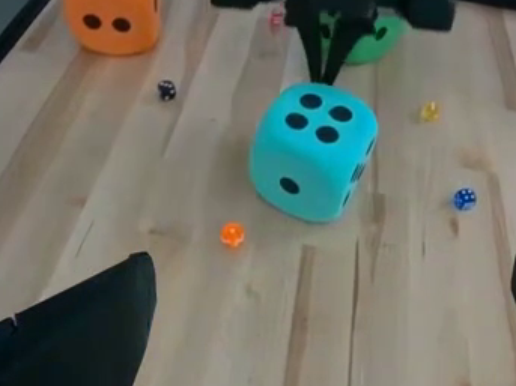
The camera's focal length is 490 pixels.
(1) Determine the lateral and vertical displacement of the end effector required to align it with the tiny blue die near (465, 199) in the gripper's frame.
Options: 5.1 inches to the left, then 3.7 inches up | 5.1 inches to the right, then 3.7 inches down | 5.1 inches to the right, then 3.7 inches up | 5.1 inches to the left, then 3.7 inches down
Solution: 5.1 inches to the right, then 3.7 inches down
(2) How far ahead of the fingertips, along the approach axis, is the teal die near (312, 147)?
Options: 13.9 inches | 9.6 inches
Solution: 9.6 inches
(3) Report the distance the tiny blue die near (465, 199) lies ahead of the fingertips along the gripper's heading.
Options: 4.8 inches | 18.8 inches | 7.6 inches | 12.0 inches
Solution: 12.0 inches
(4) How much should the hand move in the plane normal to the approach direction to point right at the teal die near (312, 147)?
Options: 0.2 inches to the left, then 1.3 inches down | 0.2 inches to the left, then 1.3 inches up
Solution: 0.2 inches to the left, then 1.3 inches down
